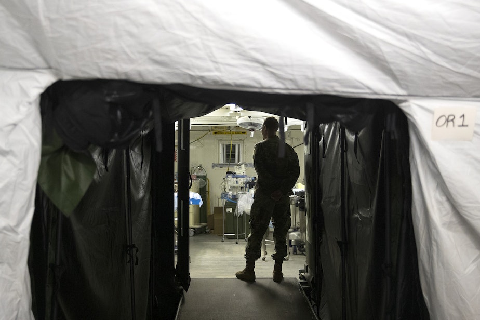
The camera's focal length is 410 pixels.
the soldier len: 1.83 metres
width across the camouflage jacket: 0.49 metres
distance camera to the soldier: 4.71 metres
